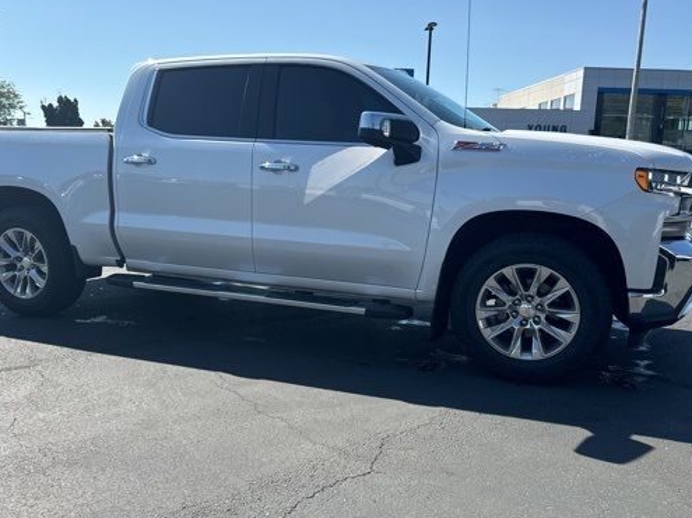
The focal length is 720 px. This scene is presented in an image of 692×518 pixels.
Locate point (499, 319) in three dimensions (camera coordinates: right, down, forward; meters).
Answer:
(1.02, 0.40, 4.73)

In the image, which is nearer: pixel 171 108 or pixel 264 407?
pixel 264 407

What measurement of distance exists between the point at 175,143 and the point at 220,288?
1171 mm

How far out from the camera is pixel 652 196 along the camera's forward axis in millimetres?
4318

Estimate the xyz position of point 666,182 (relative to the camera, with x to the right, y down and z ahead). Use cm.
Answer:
(194, -46, 433)

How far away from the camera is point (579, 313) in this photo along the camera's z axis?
178 inches

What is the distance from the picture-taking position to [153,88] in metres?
5.80

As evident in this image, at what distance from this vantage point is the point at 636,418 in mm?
4171

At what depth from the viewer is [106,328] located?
19.7ft

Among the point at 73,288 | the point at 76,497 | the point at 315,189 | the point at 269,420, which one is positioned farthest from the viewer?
the point at 73,288

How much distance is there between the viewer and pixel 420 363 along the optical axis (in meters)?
5.16

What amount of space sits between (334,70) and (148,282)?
85.6 inches

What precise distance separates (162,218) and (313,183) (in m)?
1.32

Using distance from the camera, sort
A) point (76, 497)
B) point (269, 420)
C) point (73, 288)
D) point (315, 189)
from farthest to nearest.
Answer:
1. point (73, 288)
2. point (315, 189)
3. point (269, 420)
4. point (76, 497)

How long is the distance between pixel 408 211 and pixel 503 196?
64 cm

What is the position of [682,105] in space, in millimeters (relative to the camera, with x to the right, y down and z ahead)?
(22899, -10438, 48829)

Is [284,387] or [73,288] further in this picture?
[73,288]

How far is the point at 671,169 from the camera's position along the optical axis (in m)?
4.35

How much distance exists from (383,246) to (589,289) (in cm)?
136

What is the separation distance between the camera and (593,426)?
403cm

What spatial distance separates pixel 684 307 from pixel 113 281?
167 inches

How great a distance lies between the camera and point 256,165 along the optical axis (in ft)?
17.1
